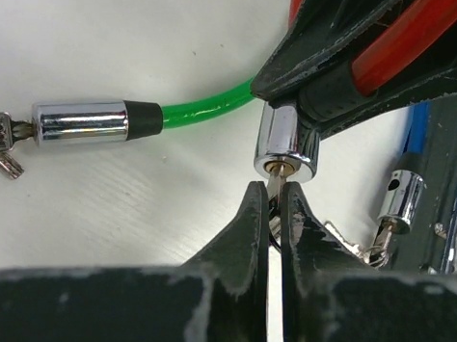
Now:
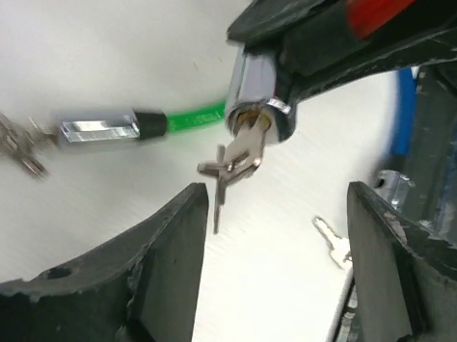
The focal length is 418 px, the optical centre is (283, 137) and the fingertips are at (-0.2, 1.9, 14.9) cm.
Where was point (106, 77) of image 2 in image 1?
[93, 63]
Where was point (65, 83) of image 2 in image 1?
[44, 68]
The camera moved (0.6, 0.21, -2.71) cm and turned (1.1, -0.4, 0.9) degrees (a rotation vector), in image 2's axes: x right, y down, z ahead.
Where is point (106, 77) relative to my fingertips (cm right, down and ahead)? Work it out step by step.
Match in image 1: (93, 63)
Lens distortion: small
Without the rotation = (93, 63) rotated by (-1.1, 0.4, -0.9) degrees = (96, 74)
Parallax in x = 96 - 106 = -10 px
Pixels from centre = 96 - 283 = -187 px
Depth = (focal length * move right - pixels from centre * move ahead) / parallax = (418 * 0.6 - (-187) * (-2.71)) / (-10) = (250.8 - 506.77) / (-10) = -255.97 / (-10) = 25.6 cm
Right of the camera = (x - centre x) * depth / focal length = (106 - 283) * 25.6 / 418 = -10.8 cm
Down from the camera = (y - centre y) * depth / focal length = (77 - 137) * 25.6 / 418 = -3.7 cm
From the fingertips = (right, down, depth) - fingertips = (-10.8, -3.7, 25.6) - (-0.2, 1.9, 14.9) = (-10.6, -5.6, 10.7) cm
Between the fingers? no
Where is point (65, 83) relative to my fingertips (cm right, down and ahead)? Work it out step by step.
Match in image 1: (44, 68)
Lens distortion: small
Without the rotation = (44, 68) rotated by (-1.1, 0.4, -0.9) degrees = (48, 80)
Parallax in x = 48 - 65 = -17 px
Pixels from centre = 48 - 283 = -235 px
Depth = (focal length * move right - pixels from centre * move ahead) / parallax = (418 * 0.6 - (-235) * (-2.71)) / (-17) = (250.8 - 636.85) / (-17) = -386.05 / (-17) = 22.7 cm
Right of the camera ≈ -12.0 cm
Down from the camera ≈ -3.0 cm
From the fingertips = (right, down, depth) - fingertips = (-12.0, -3.0, 22.7) - (-0.2, 1.9, 14.9) = (-11.8, -4.9, 7.8) cm
Between the fingers? no
